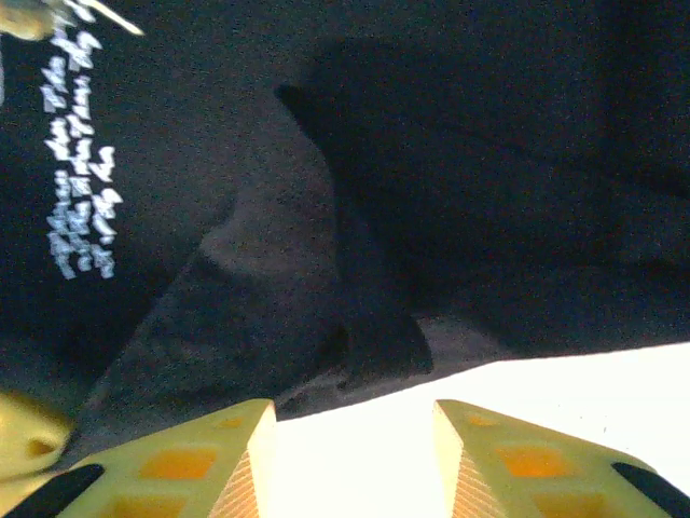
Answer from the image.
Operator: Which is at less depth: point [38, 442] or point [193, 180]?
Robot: Point [38, 442] is in front.
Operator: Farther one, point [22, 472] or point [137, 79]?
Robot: Point [137, 79] is more distant.
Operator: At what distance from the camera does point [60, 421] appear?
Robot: That's 12.0 centimeters.
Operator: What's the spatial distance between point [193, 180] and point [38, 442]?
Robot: ~8.6 centimeters
